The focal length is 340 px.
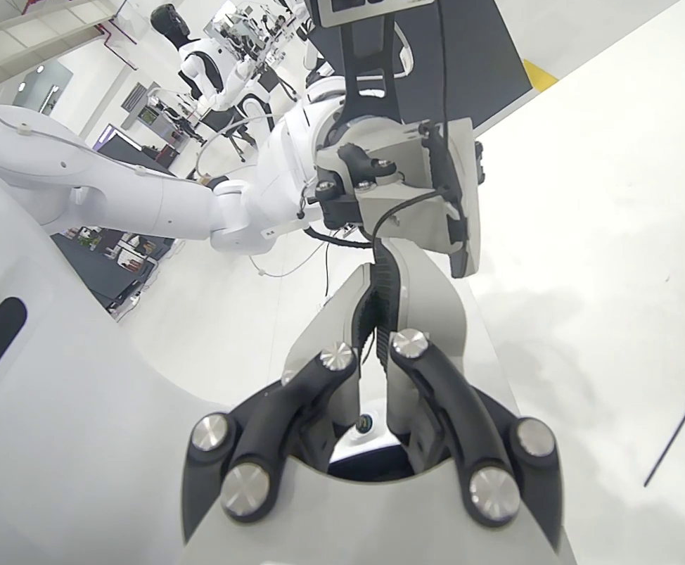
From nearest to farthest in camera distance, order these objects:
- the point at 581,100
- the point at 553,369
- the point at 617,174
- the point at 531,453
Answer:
1. the point at 531,453
2. the point at 553,369
3. the point at 617,174
4. the point at 581,100

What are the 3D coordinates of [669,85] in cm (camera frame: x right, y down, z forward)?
(46.6, -27.9, 41.3)

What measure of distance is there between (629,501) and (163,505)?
0.41m

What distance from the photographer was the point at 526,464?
0.07 meters

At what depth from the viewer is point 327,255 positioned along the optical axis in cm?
200.1

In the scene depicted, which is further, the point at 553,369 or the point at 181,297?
the point at 181,297

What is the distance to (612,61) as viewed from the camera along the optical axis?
50.4cm

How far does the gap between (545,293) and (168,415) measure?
45.1 cm

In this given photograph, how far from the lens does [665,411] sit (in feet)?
0.90

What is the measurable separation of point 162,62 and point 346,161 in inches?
268.27

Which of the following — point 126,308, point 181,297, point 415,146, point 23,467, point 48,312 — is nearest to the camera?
point 415,146

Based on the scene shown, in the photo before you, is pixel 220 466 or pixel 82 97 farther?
pixel 82 97

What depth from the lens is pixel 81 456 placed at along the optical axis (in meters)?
0.27

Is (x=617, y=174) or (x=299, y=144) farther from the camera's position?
(x=617, y=174)

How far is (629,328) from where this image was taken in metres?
0.32

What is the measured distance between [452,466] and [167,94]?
5.90 m

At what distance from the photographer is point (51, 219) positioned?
375 millimetres

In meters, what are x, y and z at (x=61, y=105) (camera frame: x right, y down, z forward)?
(-4.311, -2.713, 5.042)

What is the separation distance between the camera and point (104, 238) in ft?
12.55

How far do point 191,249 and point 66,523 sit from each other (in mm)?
3892

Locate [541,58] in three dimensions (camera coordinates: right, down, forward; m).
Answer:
(1.086, -1.207, 1.656)

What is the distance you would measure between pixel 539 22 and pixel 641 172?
2.20 m

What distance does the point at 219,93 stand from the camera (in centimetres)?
214.0
